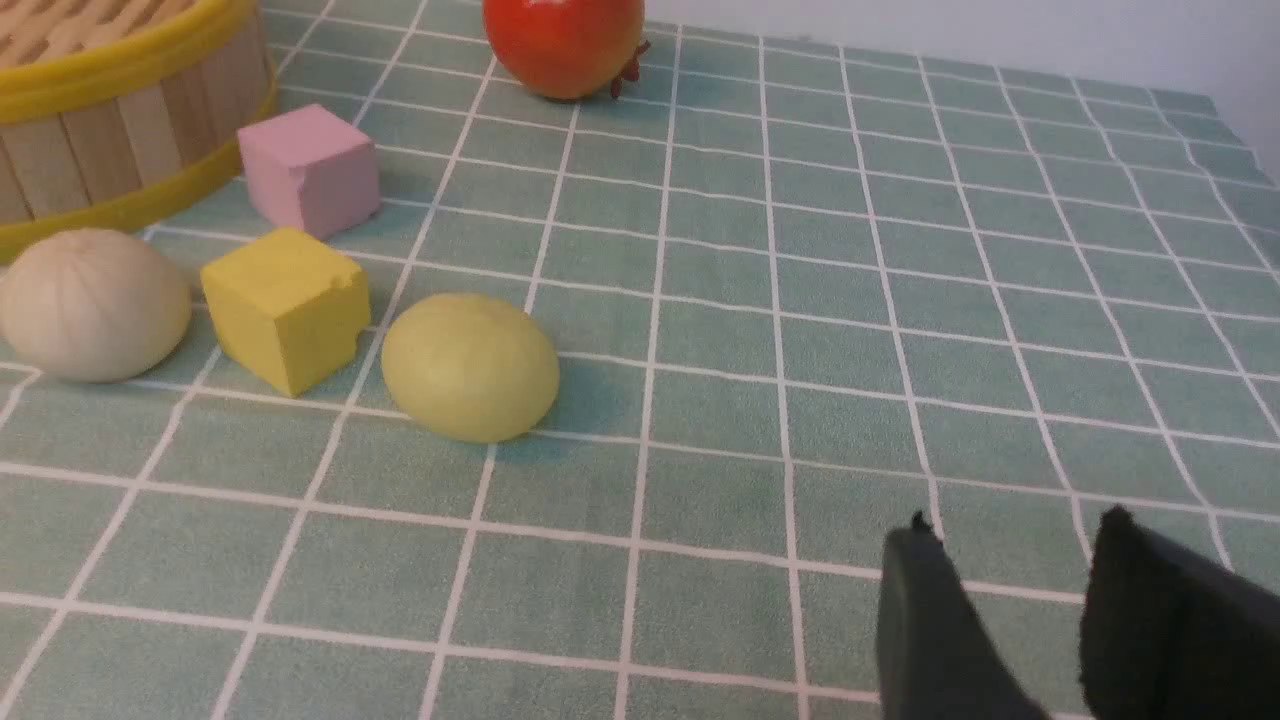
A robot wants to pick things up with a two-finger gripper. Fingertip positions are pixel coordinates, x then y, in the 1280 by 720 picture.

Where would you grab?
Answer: [[349, 397], [589, 392]]

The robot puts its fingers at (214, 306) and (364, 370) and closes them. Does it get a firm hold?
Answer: Yes

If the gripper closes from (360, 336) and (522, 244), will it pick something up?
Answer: No

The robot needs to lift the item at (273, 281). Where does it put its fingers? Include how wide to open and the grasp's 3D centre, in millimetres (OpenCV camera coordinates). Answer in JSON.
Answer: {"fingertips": [[192, 332], [396, 331]], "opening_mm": 63, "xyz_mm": [-120, -15, 301]}

